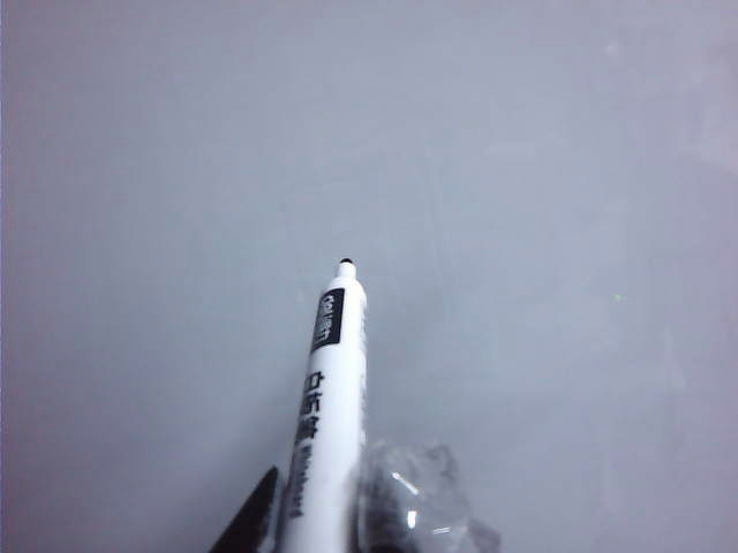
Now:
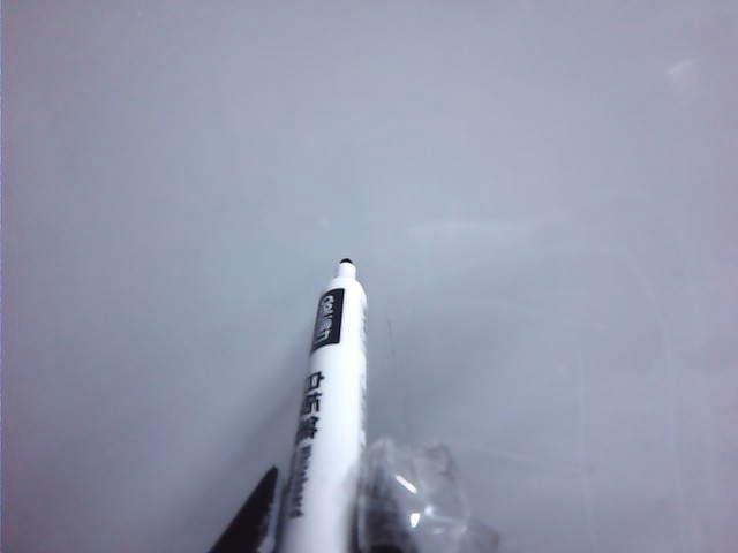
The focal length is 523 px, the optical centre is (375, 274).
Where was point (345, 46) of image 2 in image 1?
[248, 34]
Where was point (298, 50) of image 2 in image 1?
[221, 36]
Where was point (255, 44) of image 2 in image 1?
[194, 33]
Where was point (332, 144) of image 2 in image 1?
[244, 94]
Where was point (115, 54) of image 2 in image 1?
[103, 39]
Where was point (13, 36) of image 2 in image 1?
[30, 26]
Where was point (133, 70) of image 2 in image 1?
[116, 49]
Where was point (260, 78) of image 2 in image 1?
[198, 54]
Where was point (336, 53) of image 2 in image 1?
[243, 39]
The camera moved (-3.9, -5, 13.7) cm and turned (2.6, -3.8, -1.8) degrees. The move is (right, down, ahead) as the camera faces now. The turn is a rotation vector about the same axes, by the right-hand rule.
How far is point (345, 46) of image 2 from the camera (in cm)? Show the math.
In image 1: (248, 34)
Lens distortion: small
Without the rotation = (248, 34) rotated by (-2.6, 3.8, 1.8) degrees = (293, 62)
Parallax in x = 293 - 345 = -52 px
Pixels from centre = 293 - 375 = -82 px
Depth = (focal length * move right - pixels from centre * move ahead) / parallax = (523 * (-3.9) - (-82) * 13.7) / (-52) = (-2039.7 - (-1123.4)) / (-52) = -916.3 / (-52) = 17.6 cm
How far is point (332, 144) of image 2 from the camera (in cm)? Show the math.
In image 1: (244, 94)
Lens distortion: small
Without the rotation = (244, 94) rotated by (-2.6, 3.8, 1.8) degrees = (287, 119)
Parallax in x = 287 - 332 = -45 px
Pixels from centre = 287 - 375 = -88 px
Depth = (focal length * move right - pixels from centre * move ahead) / parallax = (523 * (-3.9) - (-88) * 13.7) / (-45) = (-2039.7 - (-1205.6)) / (-45) = -834.1 / (-45) = 18.5 cm
